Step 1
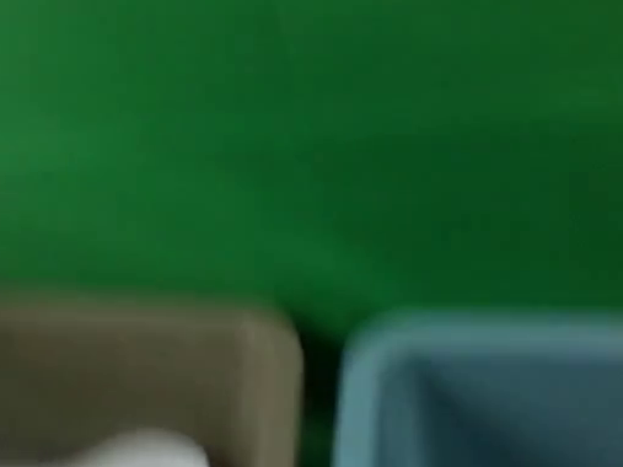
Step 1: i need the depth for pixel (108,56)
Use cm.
~40.0 cm

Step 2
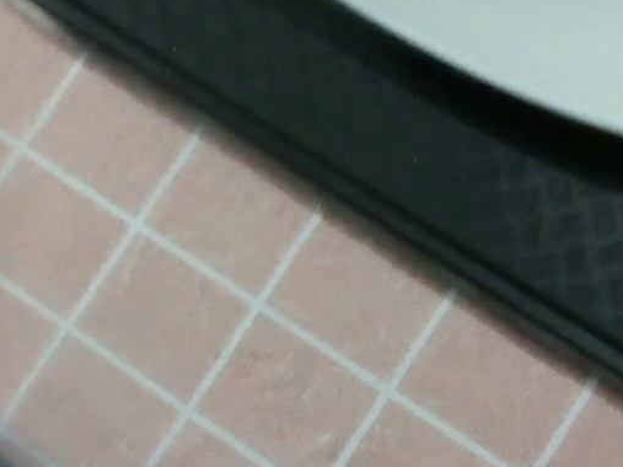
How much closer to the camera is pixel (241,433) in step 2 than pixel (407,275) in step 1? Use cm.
9.2 cm

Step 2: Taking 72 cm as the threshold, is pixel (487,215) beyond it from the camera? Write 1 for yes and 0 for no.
0

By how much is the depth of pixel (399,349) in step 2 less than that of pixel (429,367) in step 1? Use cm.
8.4 cm

